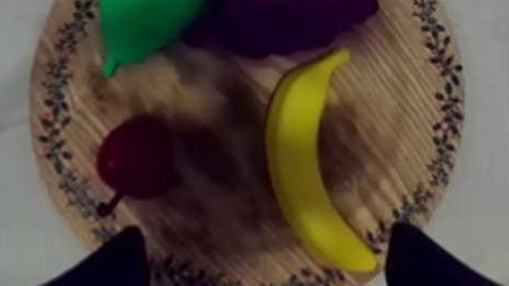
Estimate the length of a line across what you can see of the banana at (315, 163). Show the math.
Real span ~ 12.7 cm
Endpoints: (303, 65), (328, 264)
Apparent span = sqrt((328 - 303)**2 + (264 - 65)**2) = 201 px
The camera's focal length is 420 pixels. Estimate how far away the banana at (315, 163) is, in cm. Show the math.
Distance = focal length * real span / apparent span = 420 * 12.7 / 201 = 26.5 cm
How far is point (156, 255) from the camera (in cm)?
26.8
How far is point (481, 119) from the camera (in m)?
0.31
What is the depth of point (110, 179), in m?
0.23
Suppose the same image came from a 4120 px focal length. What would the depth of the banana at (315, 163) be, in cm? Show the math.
Distance = focal length * real span / apparent span = 4120 * 12.7 / 201 = 260.3 cm
